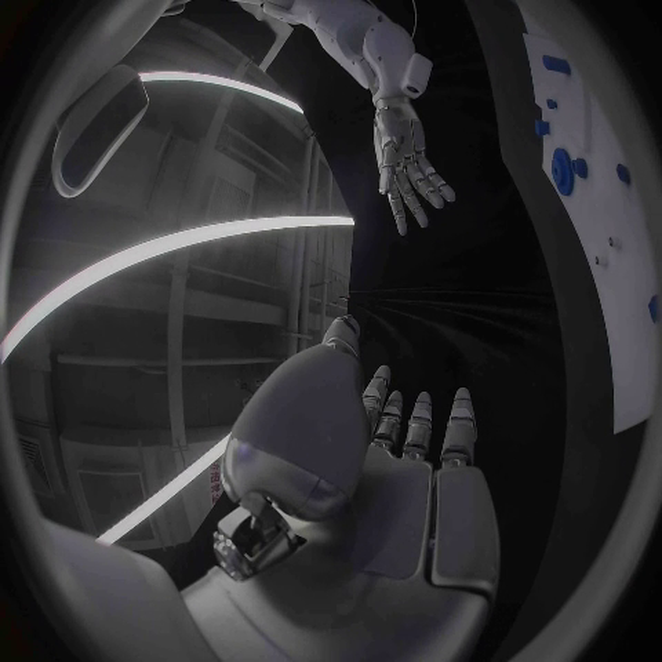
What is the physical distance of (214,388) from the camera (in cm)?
202.3

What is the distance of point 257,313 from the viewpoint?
193.0cm

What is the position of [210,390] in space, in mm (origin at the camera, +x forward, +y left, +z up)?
(1983, 1528, -604)

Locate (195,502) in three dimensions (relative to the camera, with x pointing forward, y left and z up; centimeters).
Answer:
(155.1, 170.9, -170.5)

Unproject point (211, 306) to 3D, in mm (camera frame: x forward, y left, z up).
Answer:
(1600, 1191, 181)

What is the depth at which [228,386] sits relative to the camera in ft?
7.02

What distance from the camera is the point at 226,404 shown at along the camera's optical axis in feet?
7.01

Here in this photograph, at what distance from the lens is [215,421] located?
2034 mm

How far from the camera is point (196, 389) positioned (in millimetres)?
1861

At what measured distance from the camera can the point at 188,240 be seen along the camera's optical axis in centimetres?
105.5

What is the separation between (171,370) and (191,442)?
31.36 inches

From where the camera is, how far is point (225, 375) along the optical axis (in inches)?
83.07

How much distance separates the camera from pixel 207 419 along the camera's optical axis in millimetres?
1956
